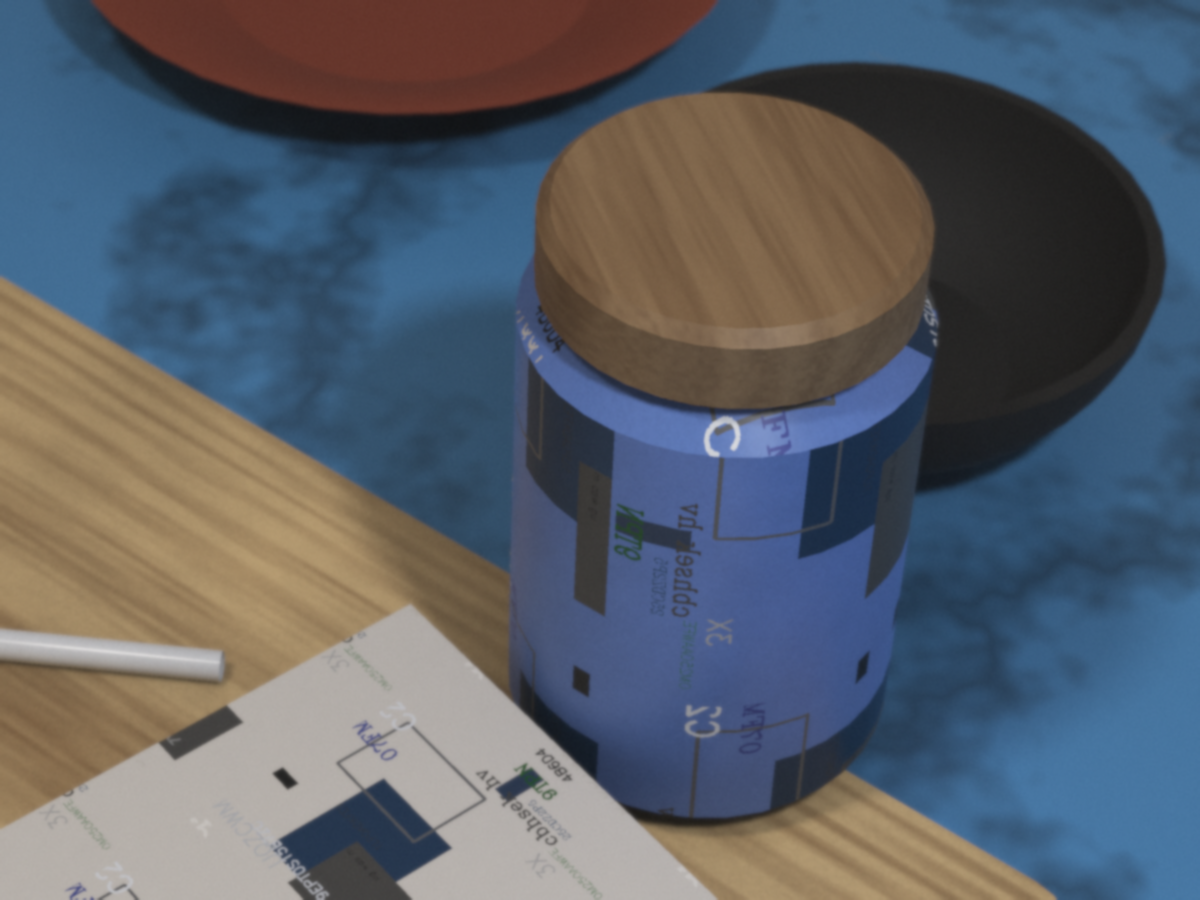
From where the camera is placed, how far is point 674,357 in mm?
424

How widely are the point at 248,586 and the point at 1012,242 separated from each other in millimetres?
160

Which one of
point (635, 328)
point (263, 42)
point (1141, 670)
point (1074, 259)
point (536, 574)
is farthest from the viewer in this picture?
point (263, 42)

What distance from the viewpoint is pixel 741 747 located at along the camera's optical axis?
47.5 centimetres

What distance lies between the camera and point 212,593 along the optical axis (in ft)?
1.723

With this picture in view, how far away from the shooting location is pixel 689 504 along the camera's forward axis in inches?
17.28

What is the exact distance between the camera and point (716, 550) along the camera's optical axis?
44.5 cm

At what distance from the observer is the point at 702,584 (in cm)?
45.0

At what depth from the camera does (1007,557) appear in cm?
53.9

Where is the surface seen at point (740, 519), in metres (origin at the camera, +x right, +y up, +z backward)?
(0.020, -0.010, -0.440)

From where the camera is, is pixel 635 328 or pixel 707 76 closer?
pixel 635 328

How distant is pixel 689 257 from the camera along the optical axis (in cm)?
43.2

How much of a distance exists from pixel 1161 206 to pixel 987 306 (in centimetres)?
5.3

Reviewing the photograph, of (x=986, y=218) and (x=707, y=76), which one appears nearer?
(x=986, y=218)

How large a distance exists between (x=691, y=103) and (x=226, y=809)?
12.7cm

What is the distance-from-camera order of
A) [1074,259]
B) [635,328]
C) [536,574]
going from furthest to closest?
1. [1074,259]
2. [536,574]
3. [635,328]

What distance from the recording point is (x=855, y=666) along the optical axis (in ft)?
1.561

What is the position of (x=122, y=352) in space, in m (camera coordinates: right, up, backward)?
(-0.087, 0.018, -0.568)

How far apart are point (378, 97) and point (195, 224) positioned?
43 mm

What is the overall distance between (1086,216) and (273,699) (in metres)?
0.183

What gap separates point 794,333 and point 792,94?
169 mm

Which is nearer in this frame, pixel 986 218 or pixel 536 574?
pixel 536 574

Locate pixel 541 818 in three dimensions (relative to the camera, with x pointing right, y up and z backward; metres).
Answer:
(-0.009, -0.056, -0.470)
